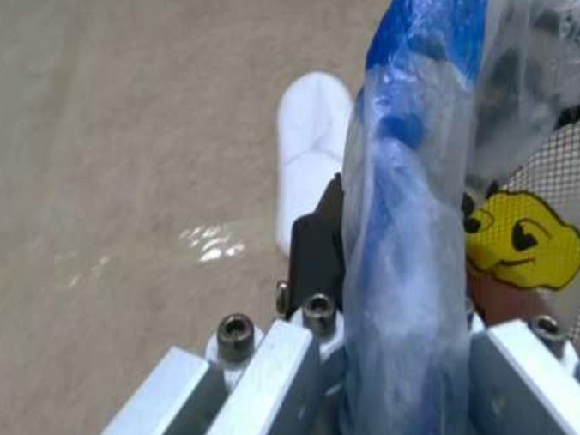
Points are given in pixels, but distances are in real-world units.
Input: Measure the straight-line distance from the spot at pixel 2,192 to the spot at pixel 329,159.
Output: I get 44.4 centimeters.
Input: Depth estimate for the spot at pixel 329,159, please.
Output: The spot at pixel 329,159 sits about 54.0 centimeters away.
Input: whether the spot at pixel 68,122 is farther from the viewer than the spot at pixel 26,261
(yes/no)
Output: yes
